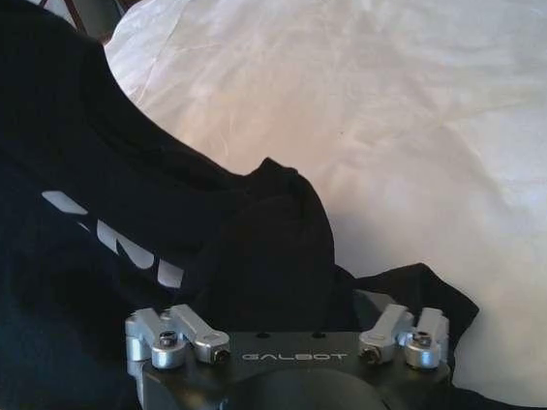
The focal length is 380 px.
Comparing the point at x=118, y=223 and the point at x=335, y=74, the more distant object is the point at x=335, y=74.
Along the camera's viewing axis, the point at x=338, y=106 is 42 centimetres out.
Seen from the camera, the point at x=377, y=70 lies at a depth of 44 centimetres.
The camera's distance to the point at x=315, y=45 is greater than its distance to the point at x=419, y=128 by 18 centimetres.
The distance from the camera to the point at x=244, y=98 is 50 centimetres.
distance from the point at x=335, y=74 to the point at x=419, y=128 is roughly 15 centimetres
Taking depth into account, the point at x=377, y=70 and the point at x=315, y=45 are 13 centimetres apart.
